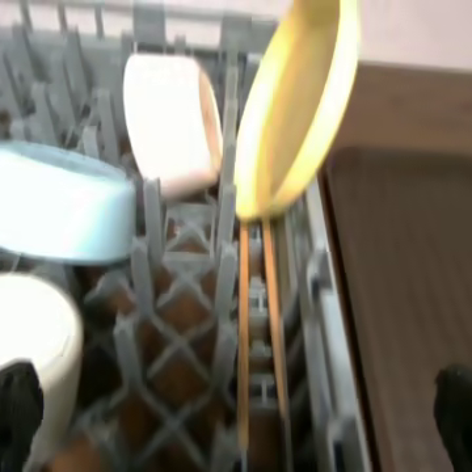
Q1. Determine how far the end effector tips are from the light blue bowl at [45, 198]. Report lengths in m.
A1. 0.186 m

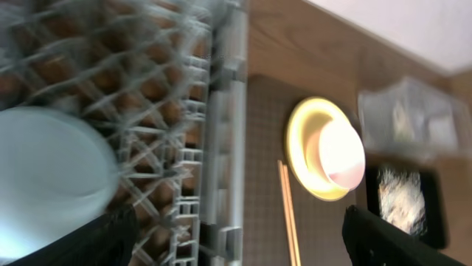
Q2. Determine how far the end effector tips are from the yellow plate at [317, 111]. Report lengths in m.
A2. 0.409 m

